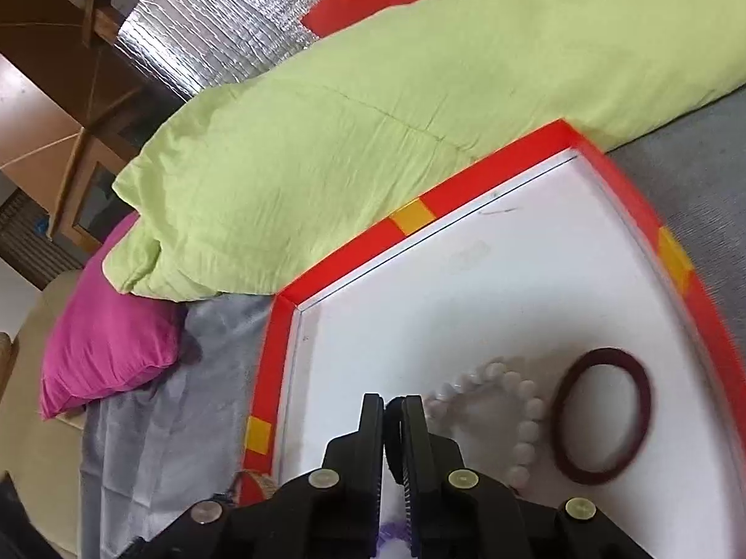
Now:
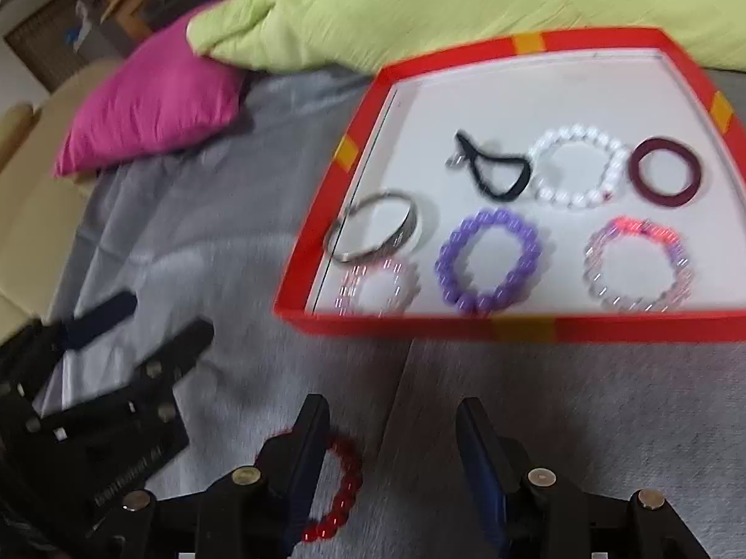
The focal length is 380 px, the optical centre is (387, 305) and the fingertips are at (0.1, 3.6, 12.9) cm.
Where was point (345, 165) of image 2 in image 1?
[260, 448]
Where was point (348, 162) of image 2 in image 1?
[262, 443]
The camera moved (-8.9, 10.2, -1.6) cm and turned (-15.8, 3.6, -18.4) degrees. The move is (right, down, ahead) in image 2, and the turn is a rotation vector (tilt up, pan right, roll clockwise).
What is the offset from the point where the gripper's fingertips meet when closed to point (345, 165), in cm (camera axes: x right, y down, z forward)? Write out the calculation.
Same point in image 1: (260, 448)
Lens distortion: too large to triangulate
Depth by eye: about 26.5 cm
Right of the camera: about -3.1 cm
Down from the camera: about -10.3 cm
Offset = (right, down, depth) - fingertips = (-3.1, -10.3, 26.5) - (0.1, 3.6, 12.9) = (-3.2, -13.9, 13.6) cm
Would closing now pinch that exact spot? no
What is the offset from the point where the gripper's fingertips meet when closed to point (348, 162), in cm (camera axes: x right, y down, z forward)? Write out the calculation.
Same point in image 1: (262, 443)
Lens distortion: too large to triangulate
Depth by eye: about 26.8 cm
Right of the camera: about -2.9 cm
Down from the camera: about -10.7 cm
Offset = (right, down, depth) - fingertips = (-2.9, -10.7, 26.8) - (0.1, 3.6, 12.9) = (-3.0, -14.3, 13.9) cm
Would closing now pinch that exact spot? no
